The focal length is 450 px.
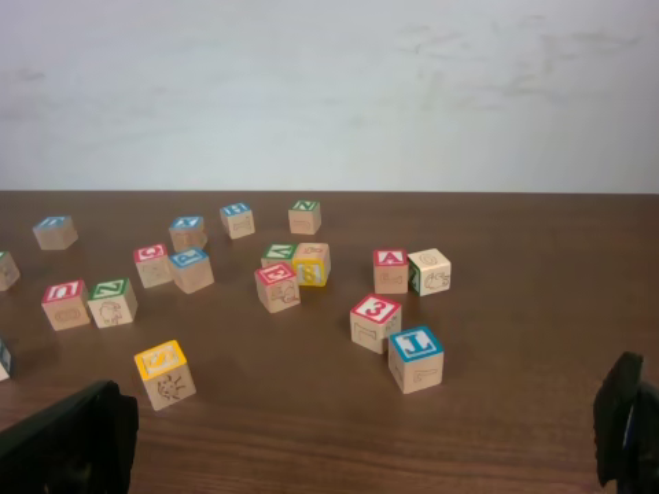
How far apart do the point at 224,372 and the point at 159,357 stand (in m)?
0.050

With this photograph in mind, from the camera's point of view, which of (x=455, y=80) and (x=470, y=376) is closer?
(x=470, y=376)

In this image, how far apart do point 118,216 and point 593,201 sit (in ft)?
2.051

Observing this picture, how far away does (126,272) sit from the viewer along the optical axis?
0.483 m

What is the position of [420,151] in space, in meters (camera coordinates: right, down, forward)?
(0.121, -0.126, 0.586)

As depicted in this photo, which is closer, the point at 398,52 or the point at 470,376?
the point at 470,376

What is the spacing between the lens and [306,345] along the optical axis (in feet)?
1.189

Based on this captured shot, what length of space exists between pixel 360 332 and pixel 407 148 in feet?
1.041

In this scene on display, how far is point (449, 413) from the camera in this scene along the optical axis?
29.4cm

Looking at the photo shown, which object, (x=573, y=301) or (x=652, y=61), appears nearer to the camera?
(x=573, y=301)

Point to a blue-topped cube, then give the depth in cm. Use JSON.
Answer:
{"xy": [415, 356], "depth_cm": 29.9}

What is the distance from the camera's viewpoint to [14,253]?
21.23 inches

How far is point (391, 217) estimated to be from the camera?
55.1cm

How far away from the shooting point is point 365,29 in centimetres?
52.4

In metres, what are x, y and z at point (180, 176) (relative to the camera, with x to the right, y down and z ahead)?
(-0.219, -0.105, 0.665)

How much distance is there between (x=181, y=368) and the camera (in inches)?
12.34

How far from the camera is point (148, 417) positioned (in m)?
0.311

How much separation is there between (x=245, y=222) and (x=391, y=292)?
0.208 m
